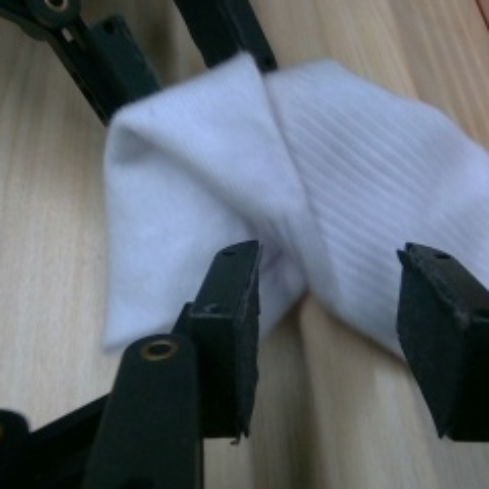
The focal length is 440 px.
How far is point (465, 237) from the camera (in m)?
0.107
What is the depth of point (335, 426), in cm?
11.2
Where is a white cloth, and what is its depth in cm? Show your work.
Pixel: (292, 157)
Edge pixels: (340, 316), (344, 69)
Apparent span = √((344 - 340)² + (316 - 69)²) = 247 px
Physical span ≈ 5.8 cm
Depth = focal length × physical span / apparent span = 440 × 5.8 / 247 = 10.3 cm
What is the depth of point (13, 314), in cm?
11.4
